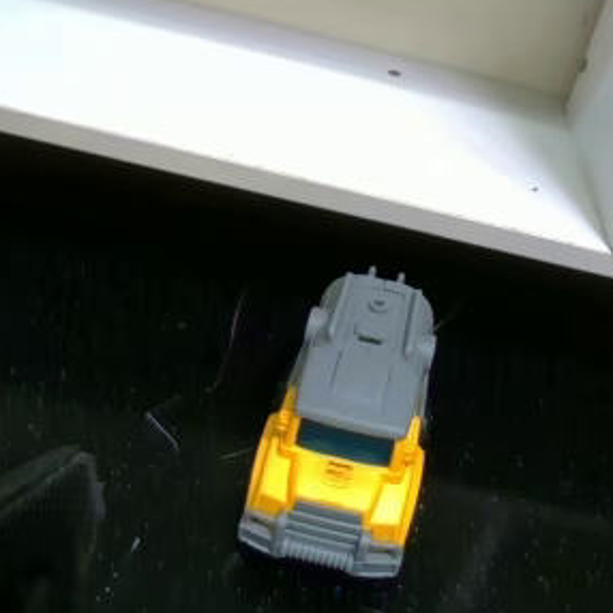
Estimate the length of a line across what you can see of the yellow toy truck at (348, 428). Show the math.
Actual size ≈ 10.9 cm
Opposite edges: (316, 562), (384, 280)
Apparent size = √((384 - 316)² + (562 - 280)²) = 290 px
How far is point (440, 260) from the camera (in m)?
0.436
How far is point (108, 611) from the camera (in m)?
0.220
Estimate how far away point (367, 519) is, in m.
0.223
